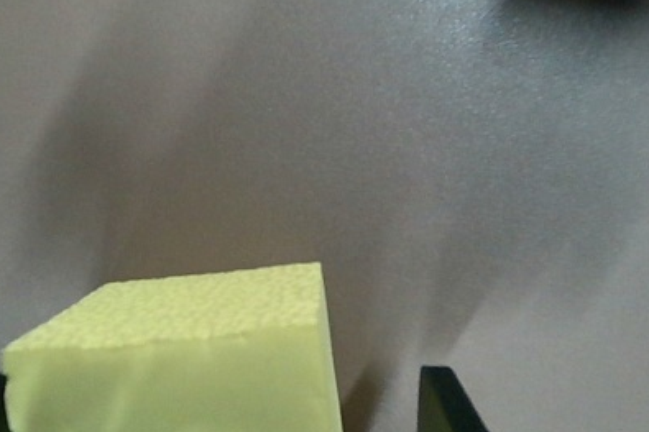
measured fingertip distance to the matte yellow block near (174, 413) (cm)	5.3
